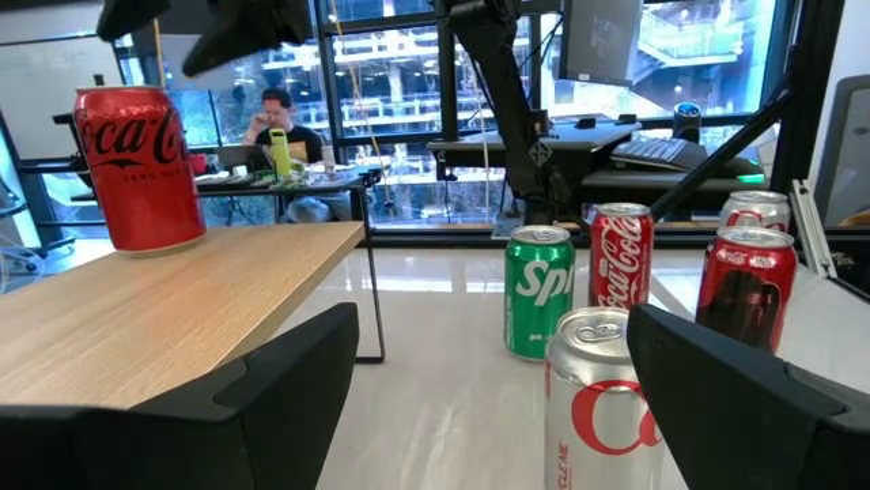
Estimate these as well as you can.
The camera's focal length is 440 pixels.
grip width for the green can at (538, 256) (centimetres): 6
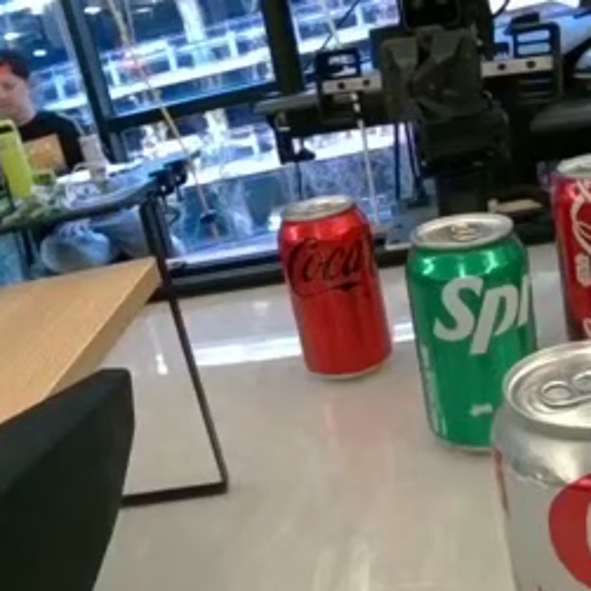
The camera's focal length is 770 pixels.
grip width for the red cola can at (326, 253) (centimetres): 6
